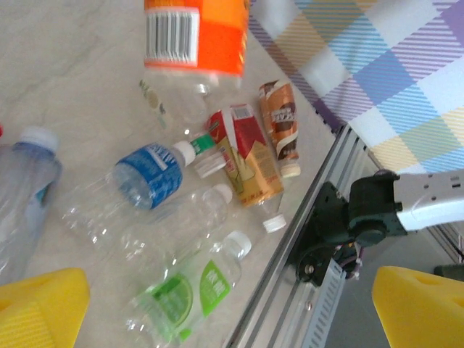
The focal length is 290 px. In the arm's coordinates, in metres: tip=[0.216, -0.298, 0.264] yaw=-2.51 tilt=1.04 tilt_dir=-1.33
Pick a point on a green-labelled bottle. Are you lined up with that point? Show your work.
Green-labelled bottle: pixel (191, 293)
Where the gripper would land, going straight down: (92, 306)
Error right in the picture ≈ 0.079 m
Error up in the picture ≈ 0.012 m
Picture right, in the arm's axes = (cos(yaw), sin(yaw)) = (cos(-2.51), sin(-2.51)) = (-0.807, -0.590)
Picture up, in the arm's axes = (-sin(yaw), cos(yaw)) = (0.590, -0.807)
Move = error right × picture right + error up × picture up = 0.079 × (-0.807, -0.590) + 0.012 × (0.590, -0.807) = (-0.057, -0.056) m
Goal = tip + move = (0.216, -0.298) + (-0.057, -0.056) = (0.159, -0.354) m
Length of the move = √((-0.057)² + (-0.056)²) = 0.080 m
Lined up (within 0.02 m)? 0.080 ≥ 0.02, so no
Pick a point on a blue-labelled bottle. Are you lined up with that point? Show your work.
Blue-labelled bottle: pixel (148, 174)
Where the gripper would land, going straight down: (92, 306)
Error right in the picture ≈ 0.018 m
Error up in the picture ≈ 0.122 m
Picture right, in the arm's axes = (cos(yaw), sin(yaw)) = (cos(-2.51), sin(-2.51)) = (-0.807, -0.590)
Picture up, in the arm's axes = (-sin(yaw), cos(yaw)) = (0.590, -0.807)
Move = error right × picture right + error up × picture up = 0.018 × (-0.807, -0.590) + 0.122 × (0.590, -0.807) = (0.057, -0.109) m
Goal = tip + move = (0.216, -0.298) + (0.057, -0.109) = (0.273, -0.407) m
Length of the move = √(0.057² + (-0.109)²) = 0.123 m
Lined up (within 0.02 m)? 0.123 ≥ 0.02, so no
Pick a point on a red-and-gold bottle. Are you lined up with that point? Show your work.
Red-and-gold bottle: pixel (243, 163)
Where the gripper would land, going straight down: (92, 306)
Error right in the picture ≈ 0.145 m
Error up in the picture ≈ 0.178 m
Picture right, in the arm's axes = (cos(yaw), sin(yaw)) = (cos(-2.51), sin(-2.51)) = (-0.807, -0.590)
Picture up, in the arm's axes = (-sin(yaw), cos(yaw)) = (0.590, -0.807)
Move = error right × picture right + error up × picture up = 0.145 × (-0.807, -0.590) + 0.178 × (0.590, -0.807) = (-0.012, -0.229) m
Goal = tip + move = (0.216, -0.298) + (-0.012, -0.229) = (0.204, -0.527) m
Length of the move = √((-0.012)² + (-0.229)²) = 0.229 m
Lined up (within 0.02 m)? 0.229 ≥ 0.02, so no
